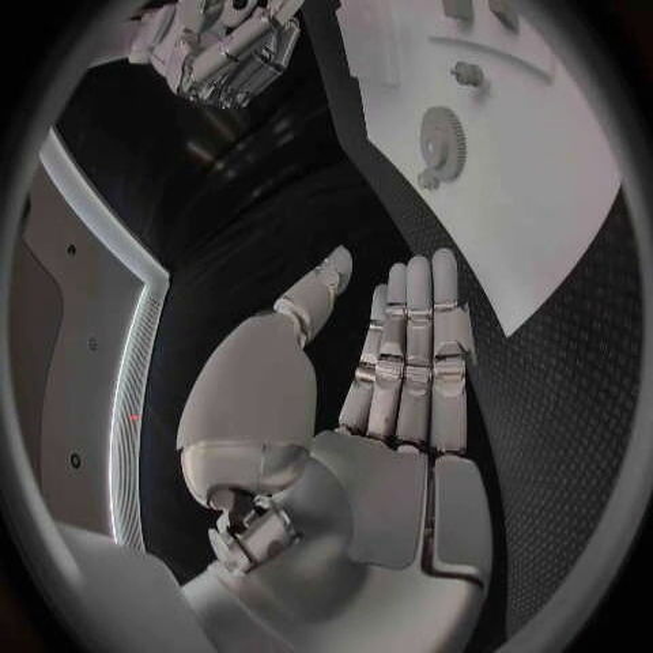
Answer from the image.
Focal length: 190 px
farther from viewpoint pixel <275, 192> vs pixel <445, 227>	pixel <275, 192>
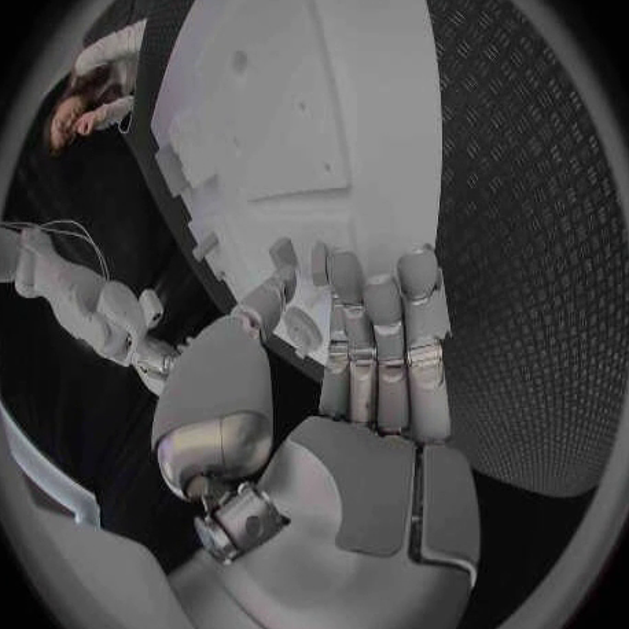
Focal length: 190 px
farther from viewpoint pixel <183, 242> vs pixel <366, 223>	pixel <183, 242>
